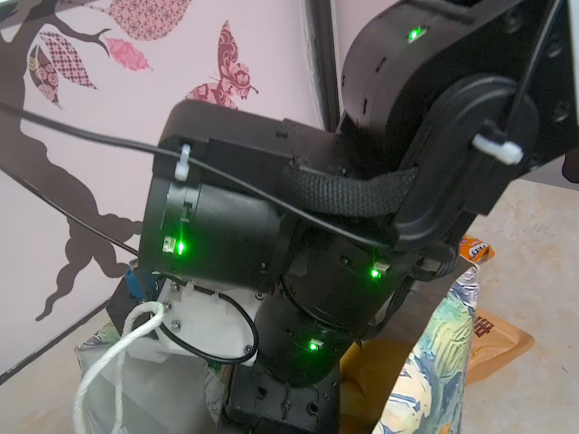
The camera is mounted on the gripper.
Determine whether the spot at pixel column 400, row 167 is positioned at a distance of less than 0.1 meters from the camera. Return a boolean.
false
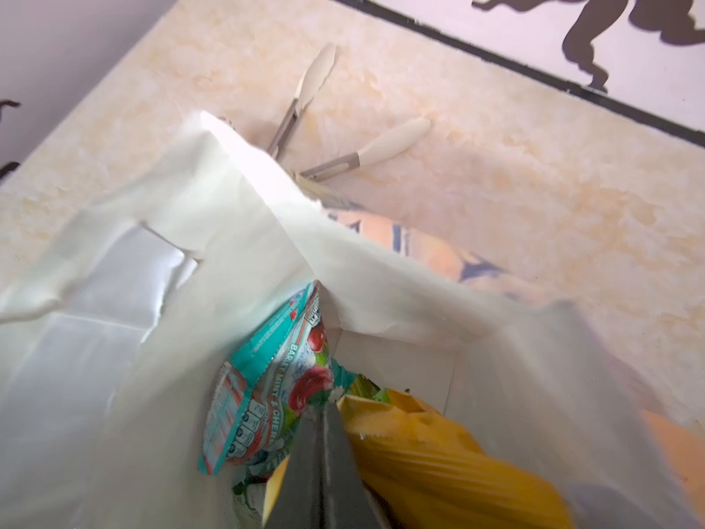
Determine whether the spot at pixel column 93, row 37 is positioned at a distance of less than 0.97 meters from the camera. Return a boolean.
true
